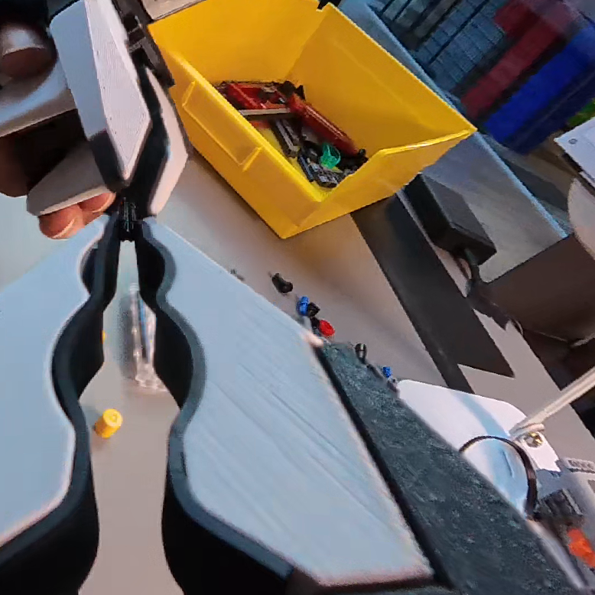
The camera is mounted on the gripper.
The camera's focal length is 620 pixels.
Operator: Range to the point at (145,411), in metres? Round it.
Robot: 0.29
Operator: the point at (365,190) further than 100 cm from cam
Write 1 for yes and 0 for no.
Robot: 0
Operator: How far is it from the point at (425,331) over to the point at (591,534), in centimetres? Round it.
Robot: 18
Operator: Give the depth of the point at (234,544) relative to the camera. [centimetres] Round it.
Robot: 7
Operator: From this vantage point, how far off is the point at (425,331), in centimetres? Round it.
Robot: 55
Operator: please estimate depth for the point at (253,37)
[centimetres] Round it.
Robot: 62
